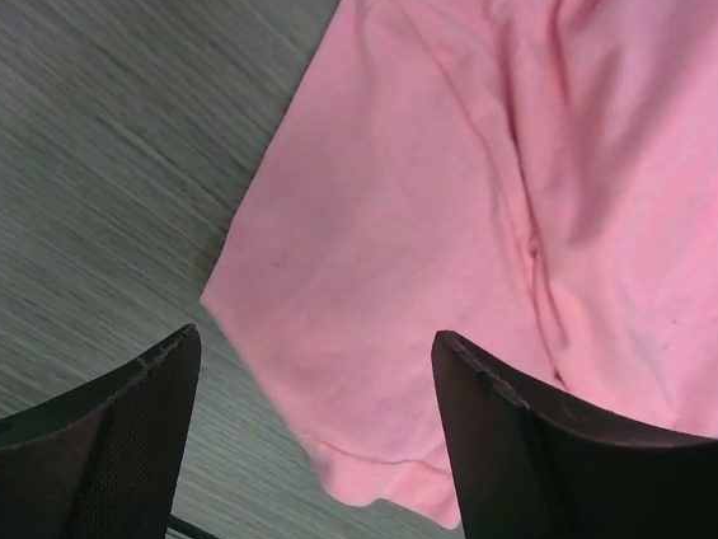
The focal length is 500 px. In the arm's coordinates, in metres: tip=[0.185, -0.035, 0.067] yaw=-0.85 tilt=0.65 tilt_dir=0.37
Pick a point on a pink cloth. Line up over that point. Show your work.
Pink cloth: at (501, 163)
Spot straight below the gripper: (288, 294)
Offset right in the picture ≈ 0.087 m
Offset up in the picture ≈ 0.050 m
Picture right, in the arm's axes = (cos(yaw), sin(yaw)) = (cos(-0.85), sin(-0.85)) = (0.660, -0.751)
Picture up, in the arm's axes = (-sin(yaw), cos(yaw)) = (0.751, 0.660)
Move = offset right × picture right + offset up × picture up = 0.087 × (0.660, -0.751) + 0.050 × (0.751, 0.660) = (0.095, -0.032) m
Goal = tip + move = (0.185, -0.035) + (0.095, -0.032) = (0.280, -0.067) m
Length of the move = √(0.095² + (-0.032)²) = 0.100 m
Lined up to begin with (within 0.02 m)? 0.100 ≥ 0.02, so no
